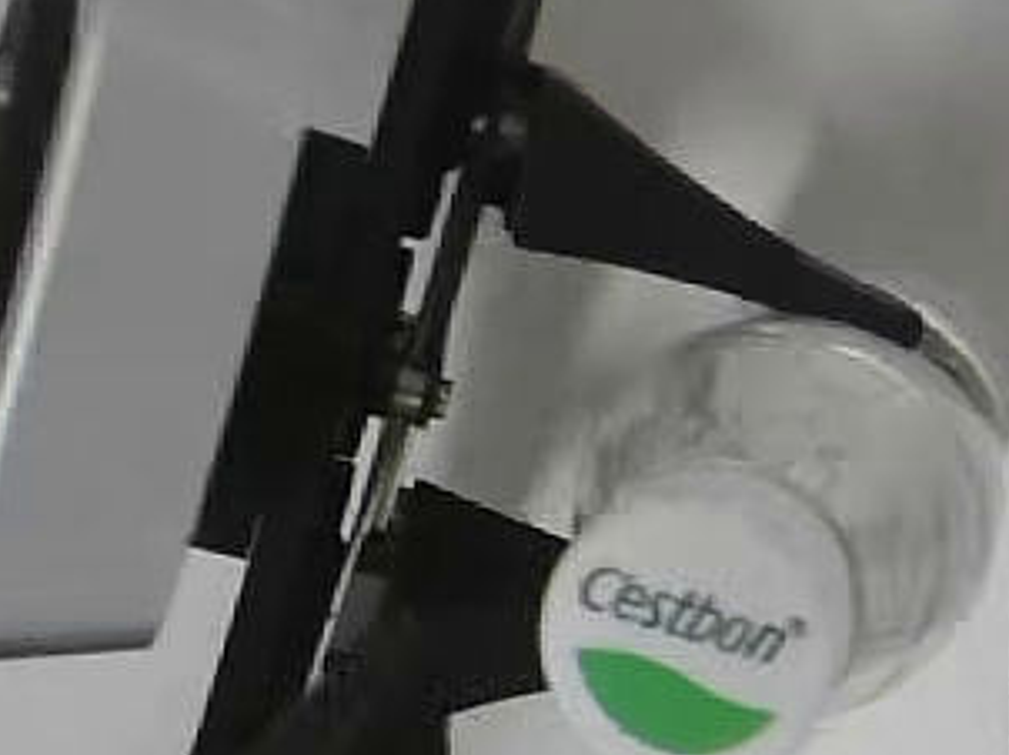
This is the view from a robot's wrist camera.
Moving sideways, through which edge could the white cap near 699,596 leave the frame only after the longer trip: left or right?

Left

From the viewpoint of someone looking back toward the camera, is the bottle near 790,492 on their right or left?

Left

